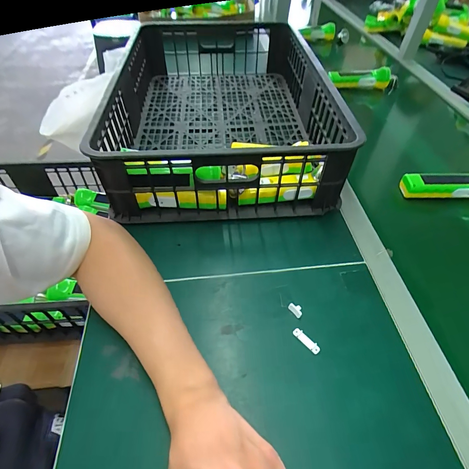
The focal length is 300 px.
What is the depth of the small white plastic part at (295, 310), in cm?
39.5
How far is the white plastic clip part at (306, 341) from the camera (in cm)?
37.1
